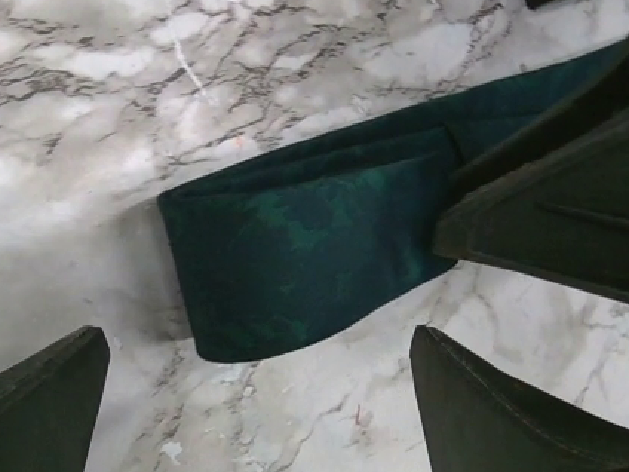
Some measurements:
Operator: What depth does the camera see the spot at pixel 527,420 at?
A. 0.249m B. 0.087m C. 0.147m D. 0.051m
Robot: B
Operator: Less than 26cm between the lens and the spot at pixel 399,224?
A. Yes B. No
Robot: A
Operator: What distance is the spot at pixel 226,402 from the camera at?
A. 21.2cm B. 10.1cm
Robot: A
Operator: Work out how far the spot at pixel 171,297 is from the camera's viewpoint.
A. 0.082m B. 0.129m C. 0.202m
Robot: C
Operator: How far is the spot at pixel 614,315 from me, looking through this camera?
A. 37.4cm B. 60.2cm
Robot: A
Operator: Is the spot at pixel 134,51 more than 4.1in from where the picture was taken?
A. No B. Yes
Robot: B
